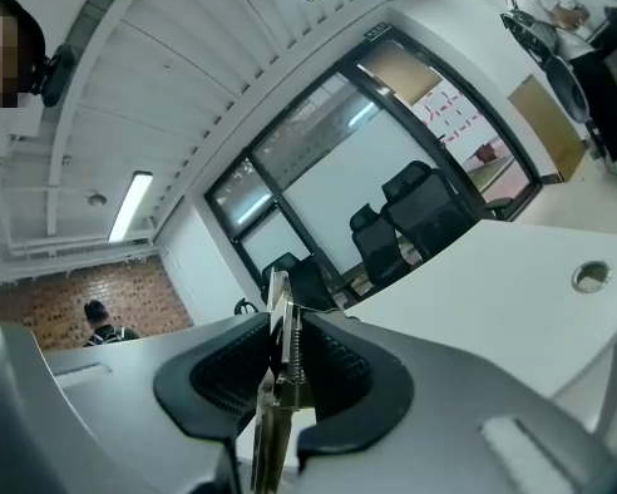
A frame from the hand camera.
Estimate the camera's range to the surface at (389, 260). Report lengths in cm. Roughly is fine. 150 centimetres, roughly.
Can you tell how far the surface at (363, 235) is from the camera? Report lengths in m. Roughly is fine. The surface at (363, 235) sits about 1.68 metres away.
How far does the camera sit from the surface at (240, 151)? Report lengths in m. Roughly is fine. It's 2.09 metres away.
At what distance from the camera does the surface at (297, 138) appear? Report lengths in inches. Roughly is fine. Its depth is about 76 inches.
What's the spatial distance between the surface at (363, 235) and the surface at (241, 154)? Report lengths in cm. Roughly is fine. 177 centimetres or so.
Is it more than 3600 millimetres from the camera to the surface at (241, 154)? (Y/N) N
